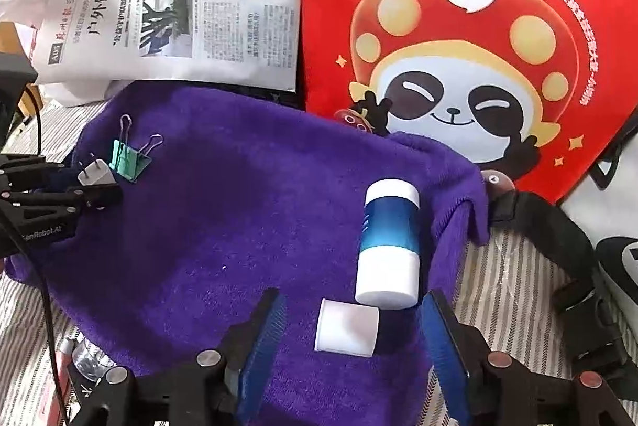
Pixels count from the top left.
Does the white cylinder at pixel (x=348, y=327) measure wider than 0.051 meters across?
no
